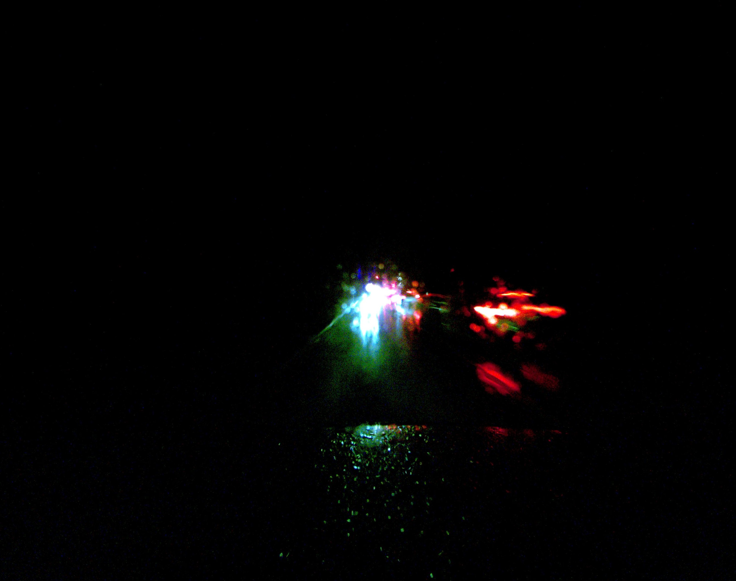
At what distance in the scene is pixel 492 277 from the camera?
5411 centimetres

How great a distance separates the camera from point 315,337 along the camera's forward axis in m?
9.01

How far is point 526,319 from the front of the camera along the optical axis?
576 centimetres

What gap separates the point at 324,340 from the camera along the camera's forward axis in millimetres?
8853

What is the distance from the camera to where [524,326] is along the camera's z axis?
5878mm

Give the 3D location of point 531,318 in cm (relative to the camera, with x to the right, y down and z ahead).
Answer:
(355, 56, 567)

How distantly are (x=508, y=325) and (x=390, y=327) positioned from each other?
5440 millimetres

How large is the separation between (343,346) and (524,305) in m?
4.95

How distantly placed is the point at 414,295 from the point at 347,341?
49.4 feet

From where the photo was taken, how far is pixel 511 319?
6.07 meters

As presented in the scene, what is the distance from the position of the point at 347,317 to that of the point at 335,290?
73.6ft

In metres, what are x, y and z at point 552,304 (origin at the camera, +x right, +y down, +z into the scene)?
(4.08, 0.25, 5.77)

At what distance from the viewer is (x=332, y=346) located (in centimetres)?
758

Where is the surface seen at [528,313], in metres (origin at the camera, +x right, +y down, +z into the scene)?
(3.61, 0.46, 5.89)

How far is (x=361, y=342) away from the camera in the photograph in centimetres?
794

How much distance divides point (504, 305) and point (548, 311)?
0.89 m

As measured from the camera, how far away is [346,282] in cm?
5582
